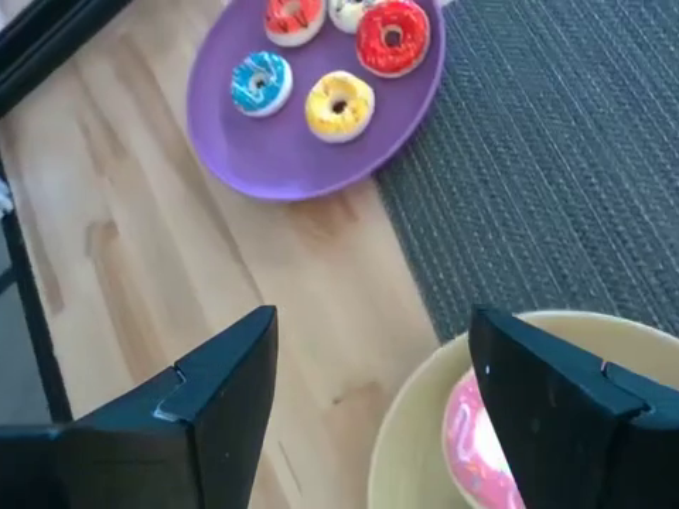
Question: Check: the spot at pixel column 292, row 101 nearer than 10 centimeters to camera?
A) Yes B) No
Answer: B

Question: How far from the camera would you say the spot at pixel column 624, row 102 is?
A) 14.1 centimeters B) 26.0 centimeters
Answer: B

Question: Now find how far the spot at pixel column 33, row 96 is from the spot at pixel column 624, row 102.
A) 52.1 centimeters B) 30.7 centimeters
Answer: A

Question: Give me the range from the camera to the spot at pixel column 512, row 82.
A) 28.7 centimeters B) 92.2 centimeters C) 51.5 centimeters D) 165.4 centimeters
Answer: A

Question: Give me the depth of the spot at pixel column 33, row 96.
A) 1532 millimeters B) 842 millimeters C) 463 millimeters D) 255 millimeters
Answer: C

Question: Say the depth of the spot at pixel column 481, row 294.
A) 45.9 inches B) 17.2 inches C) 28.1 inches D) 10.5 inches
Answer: D

